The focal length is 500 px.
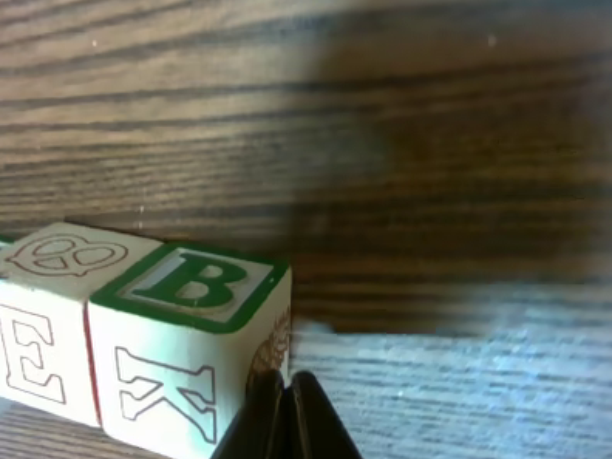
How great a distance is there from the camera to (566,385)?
9.8cm

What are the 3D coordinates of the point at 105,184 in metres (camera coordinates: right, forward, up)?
(-0.046, 0.113, 0.010)

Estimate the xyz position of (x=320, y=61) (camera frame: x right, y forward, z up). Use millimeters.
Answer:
(3, 90, 30)

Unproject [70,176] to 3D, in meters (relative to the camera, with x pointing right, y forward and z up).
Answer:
(-0.056, 0.116, 0.012)

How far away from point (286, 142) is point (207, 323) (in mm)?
37

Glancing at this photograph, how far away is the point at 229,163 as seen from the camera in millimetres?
102

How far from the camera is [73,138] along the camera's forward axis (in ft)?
0.366

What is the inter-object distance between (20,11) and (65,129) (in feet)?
0.087

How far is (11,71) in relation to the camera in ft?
0.362

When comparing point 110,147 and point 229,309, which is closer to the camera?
point 229,309

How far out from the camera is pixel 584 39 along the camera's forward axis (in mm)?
77

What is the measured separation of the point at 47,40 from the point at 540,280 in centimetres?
11.1

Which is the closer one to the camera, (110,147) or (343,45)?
(343,45)

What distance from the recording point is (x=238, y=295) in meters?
0.094

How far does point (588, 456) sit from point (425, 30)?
87 mm

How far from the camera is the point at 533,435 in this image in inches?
4.08

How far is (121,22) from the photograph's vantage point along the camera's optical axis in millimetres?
98

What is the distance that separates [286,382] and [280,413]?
0.118 ft

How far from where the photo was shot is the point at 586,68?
0.079 m

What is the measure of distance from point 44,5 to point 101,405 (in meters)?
0.084
